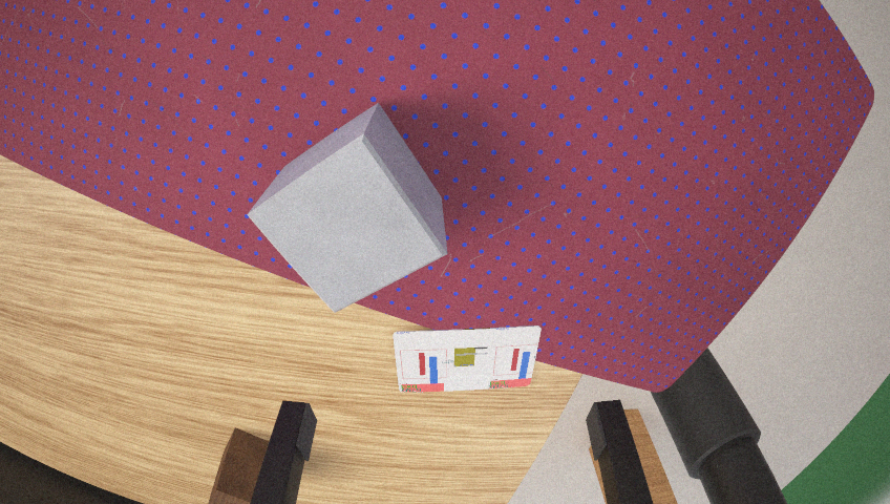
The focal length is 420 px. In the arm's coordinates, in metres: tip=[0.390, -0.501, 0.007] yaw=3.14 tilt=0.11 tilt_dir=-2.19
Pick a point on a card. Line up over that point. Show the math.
Card: at (465, 358)
Spot straight below the gripper: (439, 259)
Gap right in the picture ~ 0.014 m
Gap up in the picture ~ -0.071 m
Picture right, in the arm's axes = (cos(yaw), sin(yaw)) = (cos(3.14), sin(3.14)) = (-1.000, 0.002)
Picture up, in the arm's axes = (-sin(yaw), cos(yaw)) = (-0.002, -1.000)
Move = gap right * picture right + gap up * picture up = 0.014 * (-1.000, 0.002) + (-0.071) * (-0.002, -1.000) = (-0.014, 0.071) m
Target = tip + move = (0.390, -0.501) + (-0.014, 0.071) = (0.376, -0.430) m
Distance to move = sqrt((-0.014)**2 + 0.071**2) = 0.072 m
Already lined up (within 0.02 m)? 0.072 >= 0.02, so no
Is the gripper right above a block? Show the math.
Block: at (354, 211)
Spot straight below the gripper: (439, 259)
Gap right in the picture ~ -0.030 m
Gap up in the picture ~ 0.054 m
Picture right, in the arm's axes = (cos(yaw), sin(yaw)) = (cos(3.14), sin(3.14)) = (-1.000, 0.002)
Picture up, in the arm's axes = (-sin(yaw), cos(yaw)) = (-0.002, -1.000)
Move = gap right * picture right + gap up * picture up = -0.030 * (-1.000, 0.002) + 0.054 * (-0.002, -1.000) = (0.030, -0.054) m
Target = tip + move = (0.390, -0.501) + (0.030, -0.054) = (0.420, -0.555) m
Distance to move = sqrt(0.030**2 + (-0.054)**2) = 0.062 m
Lined up (within 0.02 m)? 0.062 >= 0.02, so no
